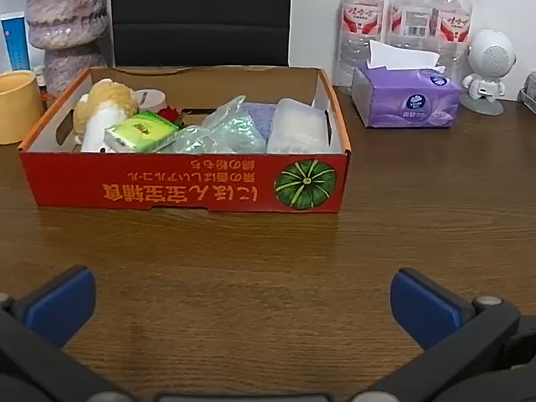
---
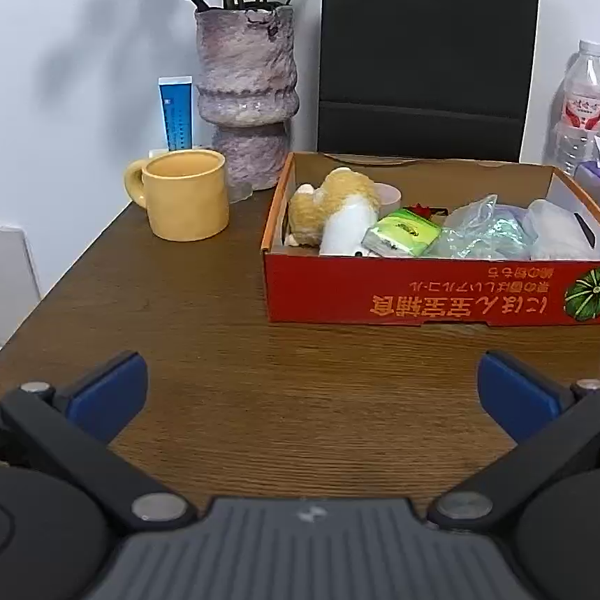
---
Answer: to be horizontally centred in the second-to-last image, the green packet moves right.
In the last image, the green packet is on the right.
